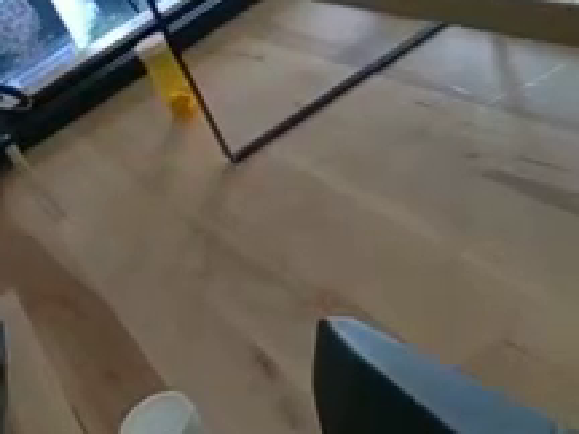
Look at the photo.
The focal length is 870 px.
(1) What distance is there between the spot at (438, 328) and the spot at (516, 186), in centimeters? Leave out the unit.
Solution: 9.4
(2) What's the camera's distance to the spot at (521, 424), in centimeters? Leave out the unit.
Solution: 8.2
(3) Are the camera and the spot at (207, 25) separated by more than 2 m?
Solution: no
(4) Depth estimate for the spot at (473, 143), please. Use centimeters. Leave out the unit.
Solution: 47.2
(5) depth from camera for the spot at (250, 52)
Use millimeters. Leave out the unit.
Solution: 701
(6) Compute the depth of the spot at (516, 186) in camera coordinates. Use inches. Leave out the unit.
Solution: 16.9
